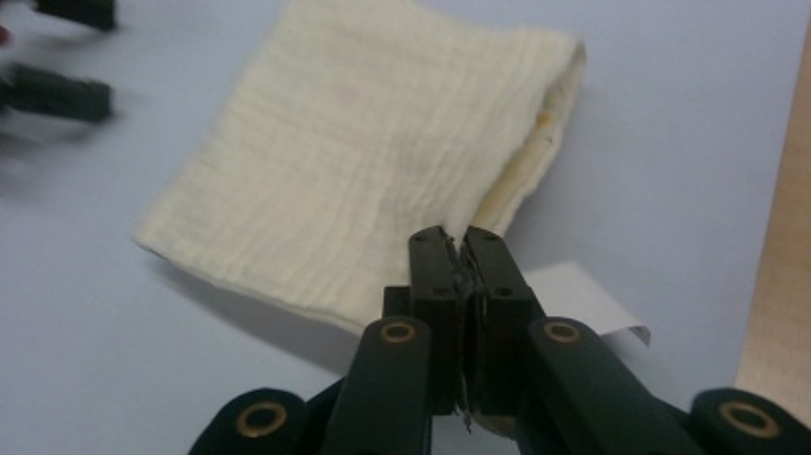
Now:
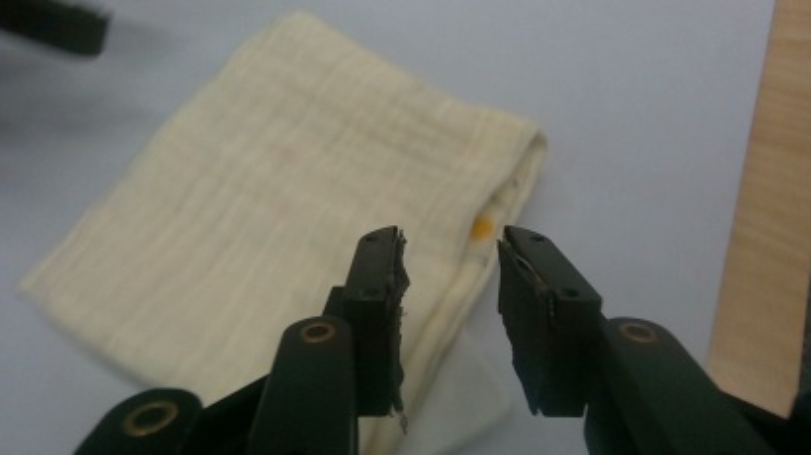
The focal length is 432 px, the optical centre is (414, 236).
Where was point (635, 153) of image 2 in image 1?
[676, 69]
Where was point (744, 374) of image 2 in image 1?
[806, 275]
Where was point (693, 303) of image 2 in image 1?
[742, 203]
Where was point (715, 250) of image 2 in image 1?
[765, 151]
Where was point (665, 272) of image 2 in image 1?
[711, 176]
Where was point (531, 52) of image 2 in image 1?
out of view
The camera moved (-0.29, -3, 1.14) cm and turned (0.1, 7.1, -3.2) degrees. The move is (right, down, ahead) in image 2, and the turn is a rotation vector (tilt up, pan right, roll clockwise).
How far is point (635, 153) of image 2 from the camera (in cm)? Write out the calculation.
Same point in image 1: (676, 69)
Lens distortion: small
Without the rotation = (676, 69) rotated by (-0.1, -7.1, 3.2) degrees = (616, 93)
Disparity in y = 93 - 153 = -60 px
Pixels from centre = 93 - 236 = -143 px
Depth = (focal length * move down - pixels from centre * move ahead) / disparity = (432 * (-3) - (-143) * 1.14) / (-60) = (-1296 - (-163.02)) / (-60) = -1132.98 / (-60) = 18.9 cm
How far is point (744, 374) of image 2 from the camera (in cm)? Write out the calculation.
Same point in image 1: (806, 275)
Lens distortion: small
Without the rotation = (806, 275) rotated by (-0.1, -7.1, 3.2) degrees = (715, 290)
Disparity in y = 290 - 374 = -84 px
Pixels from centre = 290 - 236 = 54 px
Depth = (focal length * move down - pixels from centre * move ahead) / disparity = (432 * (-3) - 54 * 1.14) / (-84) = (-1296 - 61.56) / (-84) = -1357.56 / (-84) = 16.2 cm
